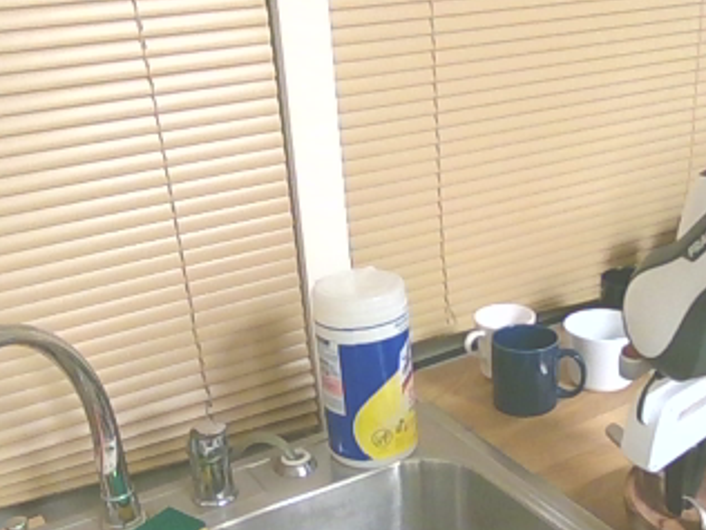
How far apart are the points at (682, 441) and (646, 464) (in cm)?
4.6
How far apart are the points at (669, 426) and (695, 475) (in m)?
0.12
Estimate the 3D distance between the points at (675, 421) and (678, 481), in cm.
11.4
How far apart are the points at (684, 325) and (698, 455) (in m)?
0.27
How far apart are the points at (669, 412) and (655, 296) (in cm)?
15.5
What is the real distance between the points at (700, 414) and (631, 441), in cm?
7.3
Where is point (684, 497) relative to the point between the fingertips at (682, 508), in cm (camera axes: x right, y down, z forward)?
-0.5, -1.5, -2.3
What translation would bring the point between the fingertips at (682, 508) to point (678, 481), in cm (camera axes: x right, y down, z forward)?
-1.3, -3.1, -2.6
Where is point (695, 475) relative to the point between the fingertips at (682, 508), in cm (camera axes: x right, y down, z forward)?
0.1, -3.9, -3.5
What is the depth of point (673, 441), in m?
0.78
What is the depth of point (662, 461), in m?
0.78
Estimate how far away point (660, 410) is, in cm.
75.4
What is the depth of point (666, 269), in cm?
63.5
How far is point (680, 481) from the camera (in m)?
0.86
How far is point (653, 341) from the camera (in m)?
0.65
